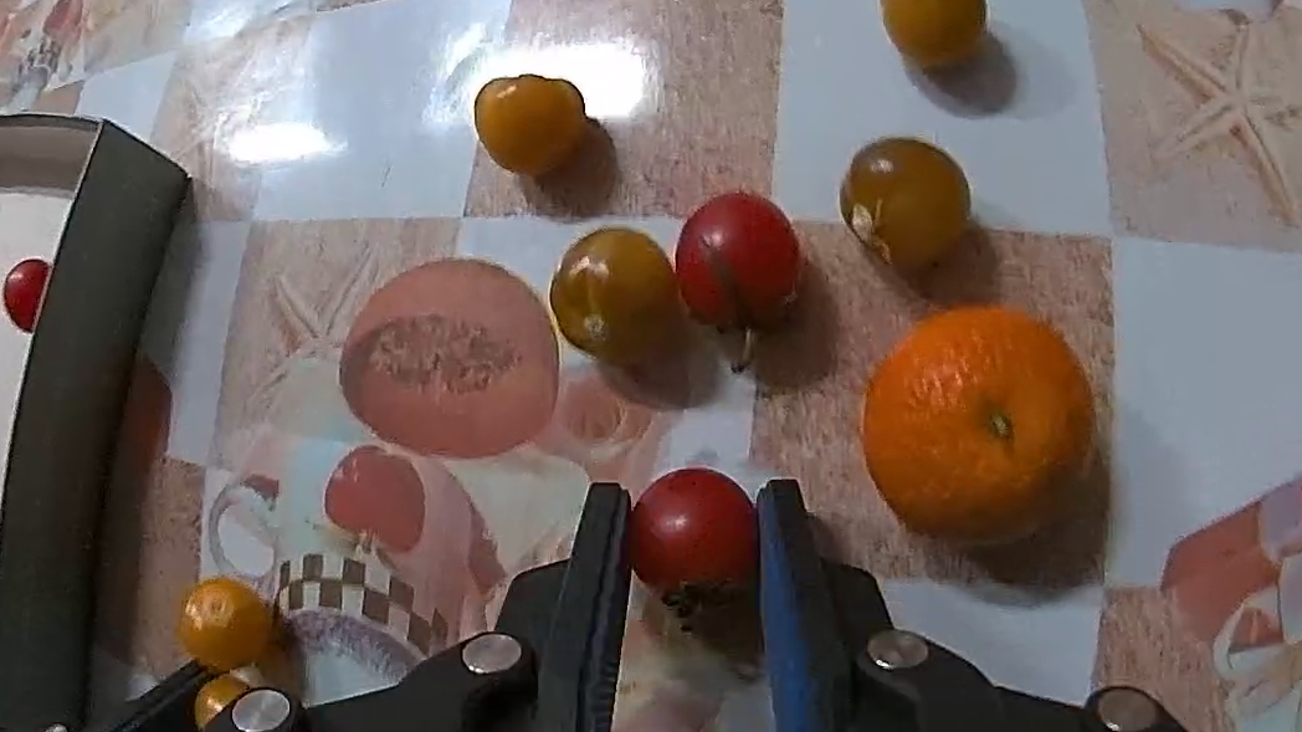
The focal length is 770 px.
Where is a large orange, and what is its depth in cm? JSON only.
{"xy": [979, 411], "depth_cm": 9.9}
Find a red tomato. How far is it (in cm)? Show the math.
Pixel: (690, 535)
Edge pixels: (682, 469), (698, 584)
Size in pixels = √((698 - 682)² + (584 - 469)²) = 116 px
Real size ≈ 1.8 cm
Distance from the camera = focal length × real size / size in pixels = 770 × 1.8 / 116 = 11.9 cm
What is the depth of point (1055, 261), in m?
0.13
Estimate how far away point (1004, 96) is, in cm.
13.8
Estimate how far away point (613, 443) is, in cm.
14.0
